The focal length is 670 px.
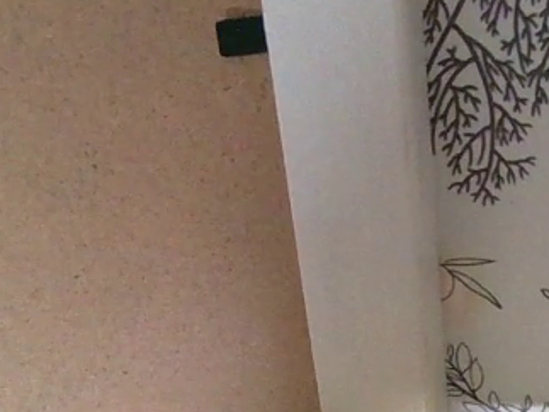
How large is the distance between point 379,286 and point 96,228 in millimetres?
49

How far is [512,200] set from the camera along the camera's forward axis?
8.6cm

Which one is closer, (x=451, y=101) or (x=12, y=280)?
(x=451, y=101)

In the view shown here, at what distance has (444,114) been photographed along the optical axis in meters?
0.09

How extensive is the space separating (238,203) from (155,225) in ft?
0.05

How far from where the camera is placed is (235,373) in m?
0.11

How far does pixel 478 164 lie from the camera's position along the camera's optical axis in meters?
0.09

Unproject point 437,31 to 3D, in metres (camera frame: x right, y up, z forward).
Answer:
(0.020, 0.022, 0.081)

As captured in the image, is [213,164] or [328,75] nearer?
[328,75]

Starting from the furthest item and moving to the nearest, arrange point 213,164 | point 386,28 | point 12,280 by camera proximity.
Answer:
point 12,280, point 213,164, point 386,28

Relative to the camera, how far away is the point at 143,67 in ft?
0.32

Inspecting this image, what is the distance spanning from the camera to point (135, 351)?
116 mm

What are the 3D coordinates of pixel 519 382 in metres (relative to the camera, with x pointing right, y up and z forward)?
(0.037, -0.027, 0.096)

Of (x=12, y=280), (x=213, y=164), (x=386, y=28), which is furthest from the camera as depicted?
(x=12, y=280)

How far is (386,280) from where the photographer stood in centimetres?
8.2

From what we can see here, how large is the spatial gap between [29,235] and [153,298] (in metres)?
0.02

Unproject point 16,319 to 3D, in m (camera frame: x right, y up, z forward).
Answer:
(-0.044, -0.020, 0.122)

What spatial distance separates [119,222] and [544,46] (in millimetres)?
68

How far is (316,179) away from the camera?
0.08m

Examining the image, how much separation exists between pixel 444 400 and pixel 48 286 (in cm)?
6.8

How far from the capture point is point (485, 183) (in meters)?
0.09

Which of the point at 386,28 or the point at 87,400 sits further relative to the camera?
the point at 87,400
